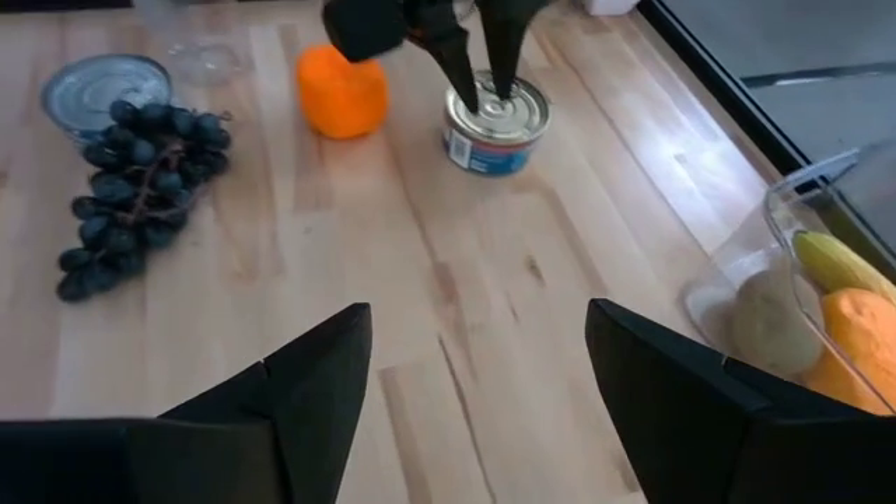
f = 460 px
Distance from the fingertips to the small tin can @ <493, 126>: twenty-seven centimetres.
